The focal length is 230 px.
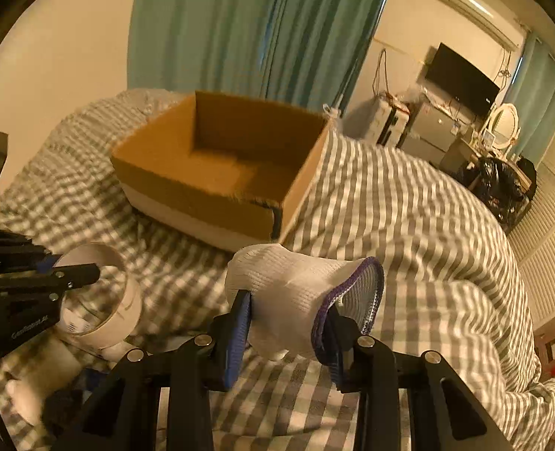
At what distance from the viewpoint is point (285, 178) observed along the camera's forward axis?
35.2cm

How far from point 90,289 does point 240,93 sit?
2.056 metres

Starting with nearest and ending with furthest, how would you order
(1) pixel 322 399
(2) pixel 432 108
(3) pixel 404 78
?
(1) pixel 322 399
(2) pixel 432 108
(3) pixel 404 78

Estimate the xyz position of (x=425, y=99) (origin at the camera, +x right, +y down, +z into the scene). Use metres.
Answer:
(1.210, -1.069, 1.400)

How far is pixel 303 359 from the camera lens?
14.1 centimetres

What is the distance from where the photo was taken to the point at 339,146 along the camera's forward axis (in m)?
0.419

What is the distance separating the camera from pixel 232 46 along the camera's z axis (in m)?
1.288

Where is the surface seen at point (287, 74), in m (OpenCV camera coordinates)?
(0.089, -1.507, 1.926)

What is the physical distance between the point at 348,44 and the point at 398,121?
3.007ft

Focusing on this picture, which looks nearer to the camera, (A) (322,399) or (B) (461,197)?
(A) (322,399)

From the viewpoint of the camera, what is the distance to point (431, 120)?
4.564 ft

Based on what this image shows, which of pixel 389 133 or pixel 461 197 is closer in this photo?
pixel 461 197

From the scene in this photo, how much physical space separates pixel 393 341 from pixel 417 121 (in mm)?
1895

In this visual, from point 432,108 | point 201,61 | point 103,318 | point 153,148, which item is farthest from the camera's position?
point 432,108

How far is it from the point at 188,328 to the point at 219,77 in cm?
171.5

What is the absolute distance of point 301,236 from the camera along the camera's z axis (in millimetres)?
284

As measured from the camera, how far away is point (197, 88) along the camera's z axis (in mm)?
1232

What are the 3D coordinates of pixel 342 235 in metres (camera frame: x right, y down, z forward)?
(0.076, 0.011, 0.261)

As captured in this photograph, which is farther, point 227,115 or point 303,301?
point 227,115

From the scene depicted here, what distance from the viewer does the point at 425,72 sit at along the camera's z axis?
54.97 inches

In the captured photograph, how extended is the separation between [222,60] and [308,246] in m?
1.652

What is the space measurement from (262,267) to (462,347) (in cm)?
16.0

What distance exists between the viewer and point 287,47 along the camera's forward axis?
1.726m
